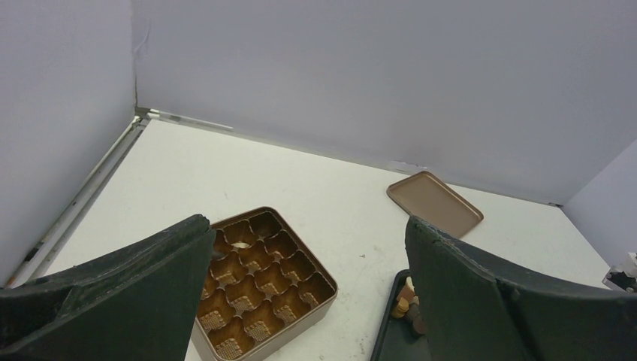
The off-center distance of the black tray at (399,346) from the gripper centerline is 12 centimetres right.
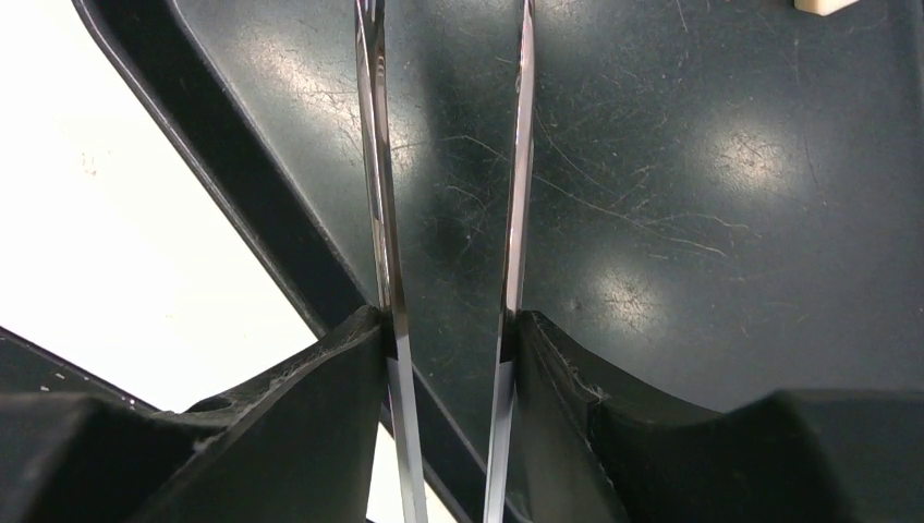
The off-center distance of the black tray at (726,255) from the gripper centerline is 11 centimetres right.
